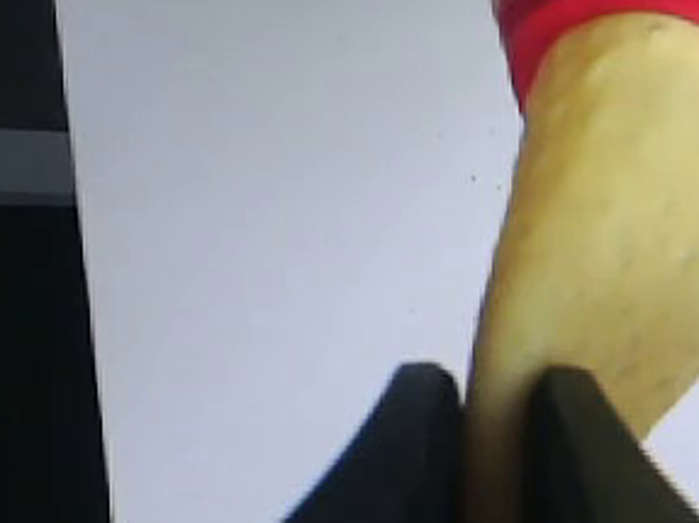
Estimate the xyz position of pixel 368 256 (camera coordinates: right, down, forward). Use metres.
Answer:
(0.006, -0.002, 0.376)

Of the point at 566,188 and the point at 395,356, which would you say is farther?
the point at 395,356

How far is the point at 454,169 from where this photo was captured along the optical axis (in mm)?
374

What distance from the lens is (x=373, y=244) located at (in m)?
0.376

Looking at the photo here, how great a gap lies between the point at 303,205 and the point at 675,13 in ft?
0.871

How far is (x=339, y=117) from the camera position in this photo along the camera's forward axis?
0.384 m

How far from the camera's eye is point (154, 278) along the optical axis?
39.0cm

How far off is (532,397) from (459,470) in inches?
0.73

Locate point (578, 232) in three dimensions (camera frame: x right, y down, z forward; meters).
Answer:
(0.023, -0.003, 0.120)

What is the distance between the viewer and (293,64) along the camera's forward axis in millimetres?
390

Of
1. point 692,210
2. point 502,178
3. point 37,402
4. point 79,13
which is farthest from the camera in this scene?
point 37,402

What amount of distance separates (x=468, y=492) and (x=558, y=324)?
0.102 ft

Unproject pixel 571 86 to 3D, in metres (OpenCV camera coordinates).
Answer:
(0.024, -0.019, 0.126)

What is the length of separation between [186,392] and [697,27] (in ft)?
0.927

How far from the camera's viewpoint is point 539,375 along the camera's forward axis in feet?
0.374

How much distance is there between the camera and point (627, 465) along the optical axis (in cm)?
9.5

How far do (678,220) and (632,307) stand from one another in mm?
10

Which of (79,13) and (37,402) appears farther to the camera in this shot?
(37,402)

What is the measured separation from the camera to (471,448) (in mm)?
97

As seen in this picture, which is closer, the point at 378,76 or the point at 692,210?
the point at 692,210

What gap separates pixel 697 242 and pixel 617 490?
4.1 centimetres

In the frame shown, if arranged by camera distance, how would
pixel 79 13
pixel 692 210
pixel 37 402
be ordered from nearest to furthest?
pixel 692 210 → pixel 79 13 → pixel 37 402

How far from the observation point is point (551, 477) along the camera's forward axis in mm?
94
